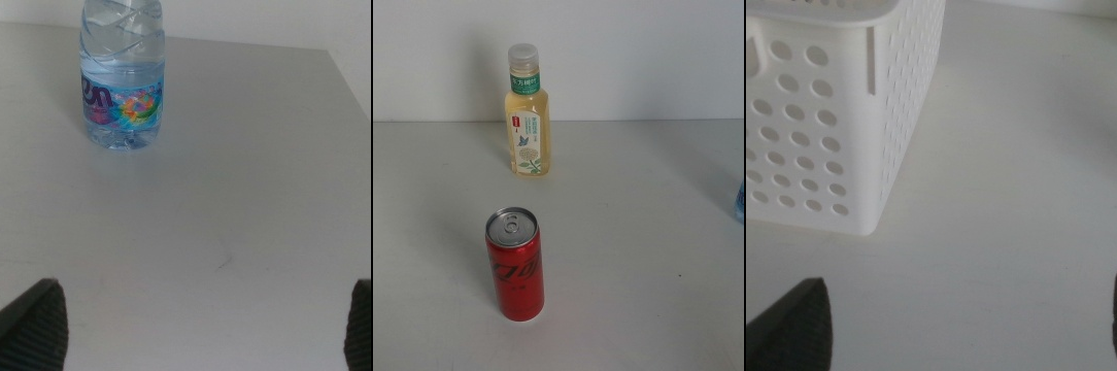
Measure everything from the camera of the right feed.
[INFO] the dustbin at [808, 134] approach depth from the fingertips: 0.122 m
[INFO] lateral and vertical gripper move to the dustbin at [808, 134]: 0.079 m left, 0.010 m up
